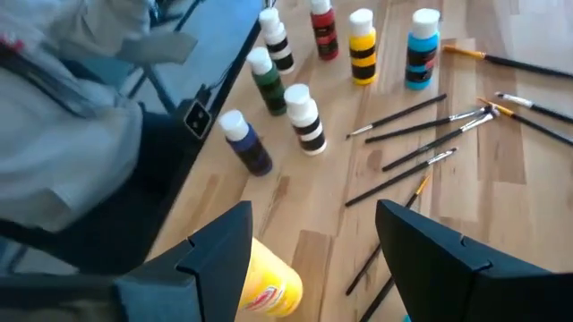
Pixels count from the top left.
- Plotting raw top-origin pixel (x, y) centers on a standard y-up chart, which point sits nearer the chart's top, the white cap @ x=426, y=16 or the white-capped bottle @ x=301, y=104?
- The white-capped bottle.
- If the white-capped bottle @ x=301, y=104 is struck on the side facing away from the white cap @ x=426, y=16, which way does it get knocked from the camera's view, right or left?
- Right.
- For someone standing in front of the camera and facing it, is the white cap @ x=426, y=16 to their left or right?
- Left.
